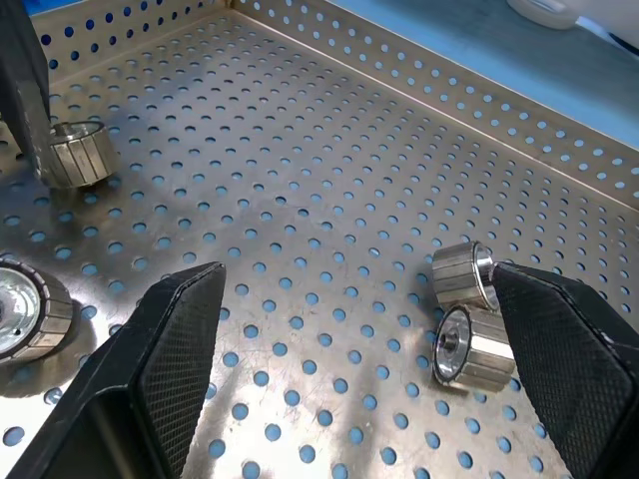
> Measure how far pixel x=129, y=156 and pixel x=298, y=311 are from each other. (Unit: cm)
12.7 cm
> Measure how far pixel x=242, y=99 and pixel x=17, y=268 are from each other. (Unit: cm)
17.7 cm
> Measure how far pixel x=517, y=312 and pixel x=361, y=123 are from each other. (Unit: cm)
21.9 cm
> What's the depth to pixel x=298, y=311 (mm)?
185 mm
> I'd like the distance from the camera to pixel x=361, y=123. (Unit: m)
0.284 m
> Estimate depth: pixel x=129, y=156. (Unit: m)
0.216 m
